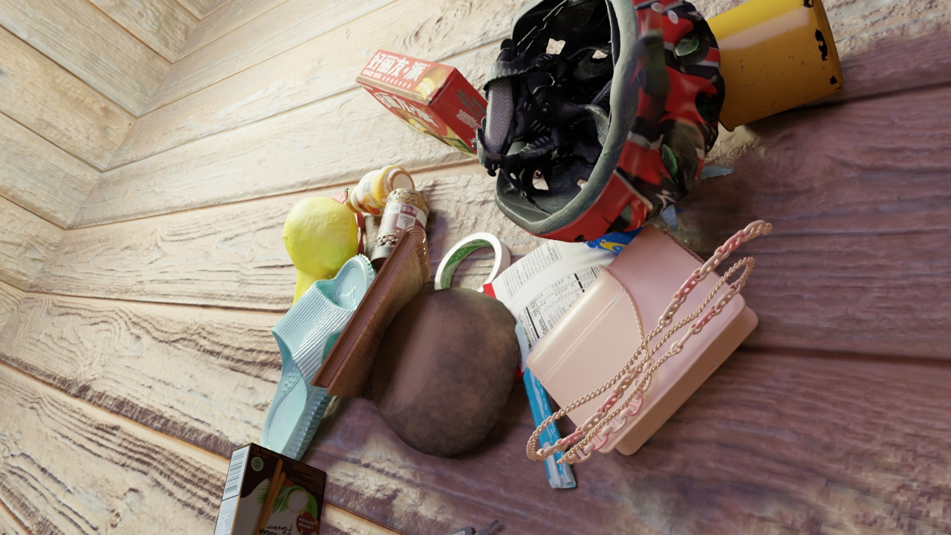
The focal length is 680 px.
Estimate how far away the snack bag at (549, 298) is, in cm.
63.4
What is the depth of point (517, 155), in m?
0.760
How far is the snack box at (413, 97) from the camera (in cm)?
91.1
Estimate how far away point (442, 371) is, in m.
0.608
